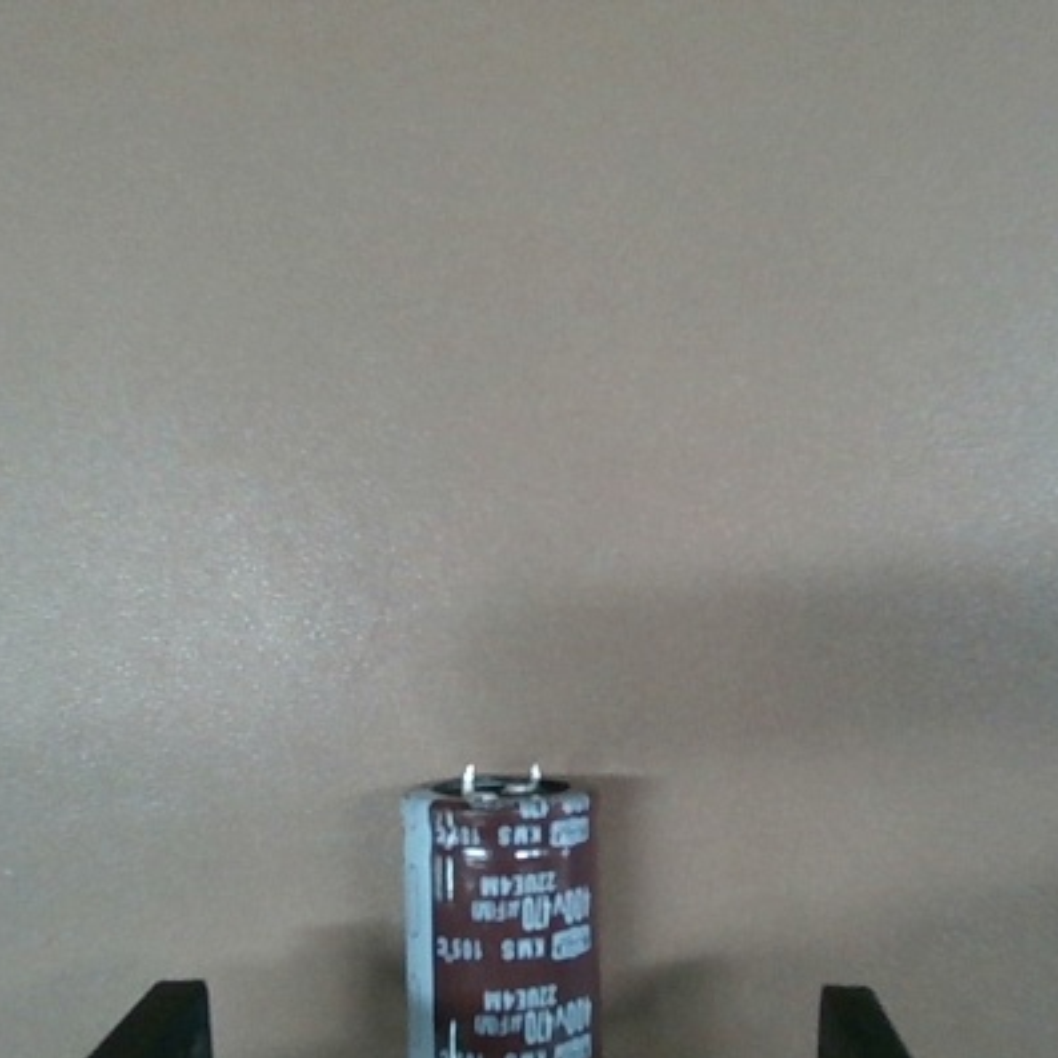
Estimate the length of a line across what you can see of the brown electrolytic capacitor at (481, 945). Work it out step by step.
Actual size ≈ 2.8 cm
Endpoints: (406, 947), (598, 942)
Size in pixels = √((598 − 406)² + (947 − 942)²) = 192 px
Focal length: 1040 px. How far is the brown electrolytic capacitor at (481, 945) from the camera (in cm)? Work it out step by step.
Distance from the camera = focal length × actual size ÷ size in pixels = 1040 × 2.8 ÷ 192 = 15.2 cm
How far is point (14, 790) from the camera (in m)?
0.178
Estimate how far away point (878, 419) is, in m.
0.173
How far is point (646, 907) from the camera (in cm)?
17.6
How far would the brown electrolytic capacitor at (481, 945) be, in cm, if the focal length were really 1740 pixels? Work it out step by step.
Distance from the camera = focal length × actual size ÷ size in pixels = 1740 × 2.8 ÷ 192 = 25.4 cm
